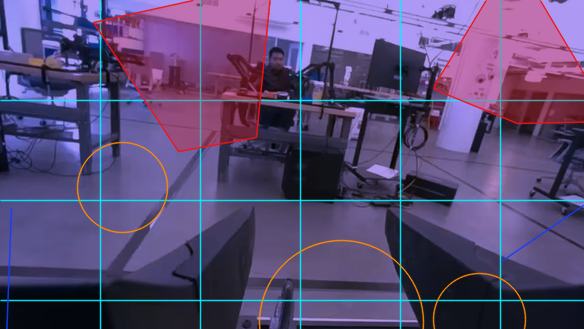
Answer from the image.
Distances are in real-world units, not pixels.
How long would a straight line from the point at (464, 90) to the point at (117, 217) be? 334 centimetres
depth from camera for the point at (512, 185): 249 centimetres
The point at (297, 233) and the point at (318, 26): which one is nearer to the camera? the point at (297, 233)
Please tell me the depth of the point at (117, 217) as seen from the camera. 129 centimetres
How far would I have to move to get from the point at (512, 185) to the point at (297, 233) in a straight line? 215 centimetres
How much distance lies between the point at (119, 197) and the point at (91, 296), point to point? 162 centimetres
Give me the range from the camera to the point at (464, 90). 313 centimetres
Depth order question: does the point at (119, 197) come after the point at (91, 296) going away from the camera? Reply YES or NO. YES
